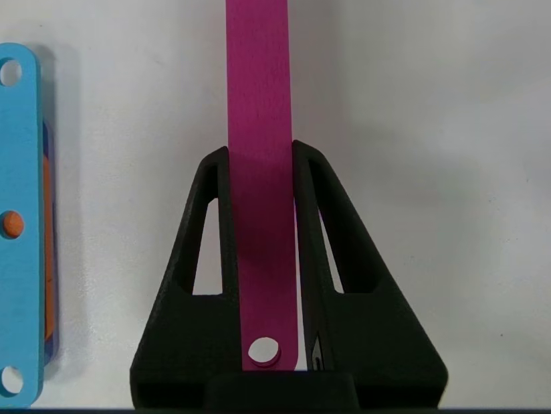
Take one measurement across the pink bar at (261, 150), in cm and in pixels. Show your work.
Physical size ≈ 1.7 cm
Endpoints: (229, 152), (291, 150)
Size in pixels = √((291 - 229)² + (152 - 150)²) = 62 px
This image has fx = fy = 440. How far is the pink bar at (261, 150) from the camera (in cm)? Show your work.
Depth = focal length · physical size / size in pixels = 440 · 1.7 / 62 = 12.1 cm
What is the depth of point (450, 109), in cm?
14.0
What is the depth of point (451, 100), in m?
0.140
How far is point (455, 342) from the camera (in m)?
0.137
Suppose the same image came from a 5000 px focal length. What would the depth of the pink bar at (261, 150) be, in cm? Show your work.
Depth = focal length · physical size / size in pixels = 5000 · 1.7 / 62 = 137.1 cm
